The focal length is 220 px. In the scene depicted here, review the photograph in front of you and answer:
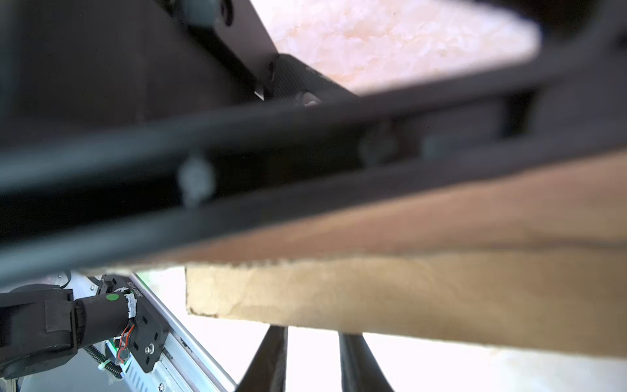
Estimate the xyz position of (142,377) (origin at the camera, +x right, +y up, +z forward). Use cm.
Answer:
(-25.4, -25.3, 32.8)

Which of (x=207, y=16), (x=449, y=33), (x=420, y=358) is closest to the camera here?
(x=207, y=16)

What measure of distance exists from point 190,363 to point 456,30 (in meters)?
0.474

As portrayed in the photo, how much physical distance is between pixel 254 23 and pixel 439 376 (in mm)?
252

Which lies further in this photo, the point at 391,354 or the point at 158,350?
the point at 158,350

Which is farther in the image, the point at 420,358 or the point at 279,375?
the point at 420,358

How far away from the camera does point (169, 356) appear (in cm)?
31.5

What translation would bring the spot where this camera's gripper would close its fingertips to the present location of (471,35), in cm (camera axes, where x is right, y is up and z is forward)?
(14.6, 18.8, 10.6)

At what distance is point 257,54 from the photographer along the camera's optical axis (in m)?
0.089

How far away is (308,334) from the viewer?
0.754ft

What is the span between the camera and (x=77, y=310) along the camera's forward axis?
30.0 cm

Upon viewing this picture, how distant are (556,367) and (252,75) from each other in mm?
254

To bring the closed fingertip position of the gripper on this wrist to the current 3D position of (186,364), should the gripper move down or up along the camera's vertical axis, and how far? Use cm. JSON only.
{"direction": "down", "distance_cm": 16.3}

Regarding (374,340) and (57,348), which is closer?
(374,340)

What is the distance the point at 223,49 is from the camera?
0.228 ft

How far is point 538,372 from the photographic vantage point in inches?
6.03

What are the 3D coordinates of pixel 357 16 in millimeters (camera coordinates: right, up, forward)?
(52, 196, 254)

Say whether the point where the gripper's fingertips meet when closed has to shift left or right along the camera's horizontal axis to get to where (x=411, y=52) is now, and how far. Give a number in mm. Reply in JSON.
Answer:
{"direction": "right", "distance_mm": 101}

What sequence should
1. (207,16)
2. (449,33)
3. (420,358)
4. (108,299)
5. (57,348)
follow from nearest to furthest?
1. (207,16)
2. (420,358)
3. (449,33)
4. (57,348)
5. (108,299)

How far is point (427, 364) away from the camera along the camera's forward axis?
0.595 ft

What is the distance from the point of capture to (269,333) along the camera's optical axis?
7.8 centimetres

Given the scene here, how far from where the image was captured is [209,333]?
0.947ft

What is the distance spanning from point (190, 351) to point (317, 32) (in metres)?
0.429

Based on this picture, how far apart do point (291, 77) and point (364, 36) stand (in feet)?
0.637

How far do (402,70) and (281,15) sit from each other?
19.9 cm

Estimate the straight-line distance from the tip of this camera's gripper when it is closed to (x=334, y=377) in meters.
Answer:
0.165

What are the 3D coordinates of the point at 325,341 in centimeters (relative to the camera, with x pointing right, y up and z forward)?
(1.3, -13.6, 22.1)
